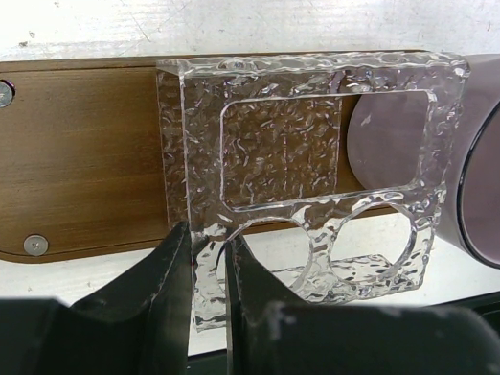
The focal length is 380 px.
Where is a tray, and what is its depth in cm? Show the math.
Location: (41, 161)
Edge pixels: (32, 61), (46, 261)
Size in the image = √((46 - 32)² + (261 - 61)²) = 200 px
Actual size ≈ 9.9 cm
Distance from the camera = focal length · actual size / size in the image = 380 · 9.9 / 200 = 18.8 cm
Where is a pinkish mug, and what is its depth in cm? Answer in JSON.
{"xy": [491, 166], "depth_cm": 20.5}
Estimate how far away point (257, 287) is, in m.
0.084
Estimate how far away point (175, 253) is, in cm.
10.8
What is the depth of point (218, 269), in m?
0.132
